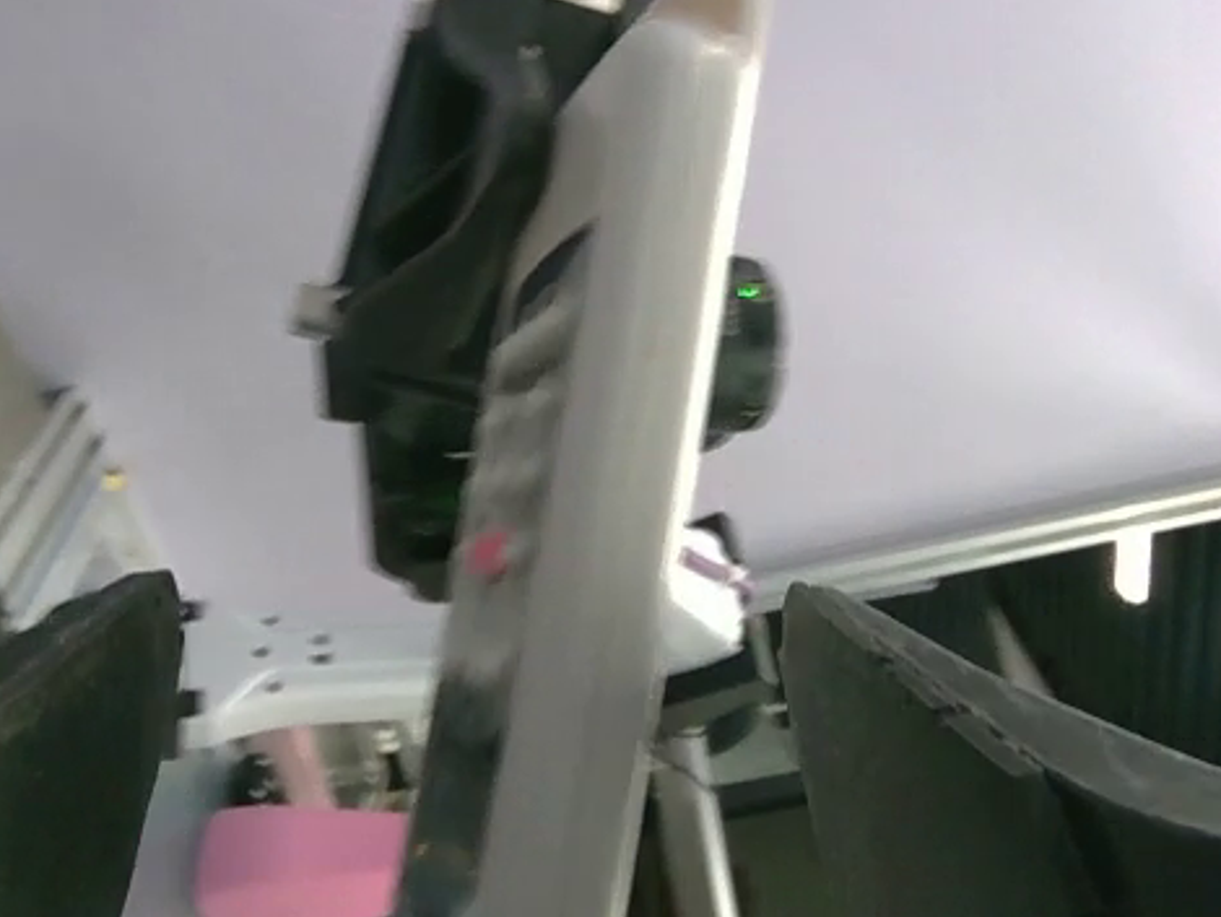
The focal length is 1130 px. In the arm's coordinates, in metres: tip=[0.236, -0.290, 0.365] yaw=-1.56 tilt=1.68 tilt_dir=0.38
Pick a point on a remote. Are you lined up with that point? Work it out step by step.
Remote: at (578, 528)
Going straight down, the gripper lands at: (472, 591)
Gap right in the picture ≈ -0.017 m, after correcting for the viewing angle (in raw pixels, the point is right of the landing spot)
Gap up in the picture ≈ -0.019 m, after correcting for the viewing angle (in raw pixels, the point is above the landing spot)
Picture right, in the arm's axes = (cos(yaw), sin(yaw)) = (cos(-1.56), sin(-1.56)) = (0.011, -1.000)
Picture up, in the arm's axes = (-sin(yaw), cos(yaw)) = (1.000, 0.011)
Move = gap right × picture right + gap up × picture up = -0.017 × (0.011, -1.000) + (-0.019) × (1.000, 0.011) = (-0.019, 0.017) m
Goal = tip + move = (0.236, -0.290) + (-0.019, 0.017) = (0.217, -0.273) m
Length of the move = √((-0.019)² + 0.017²) = 0.025 m
Lined up (within 0.02 m)? 0.025 ≥ 0.02, so no
